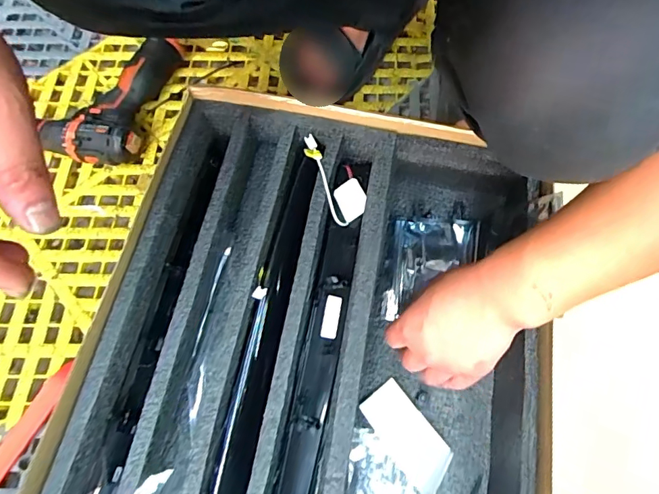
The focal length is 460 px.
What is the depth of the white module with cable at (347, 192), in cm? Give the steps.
Endpoints: (309, 133), (350, 225)
True span ≈ 11.0 cm
Apparent span = √((350 − 309)² + (225 − 133)²) = 101 px
Depth = focal length × true span ÷ apparent span = 460 × 11.0 ÷ 101 = 50.1 cm
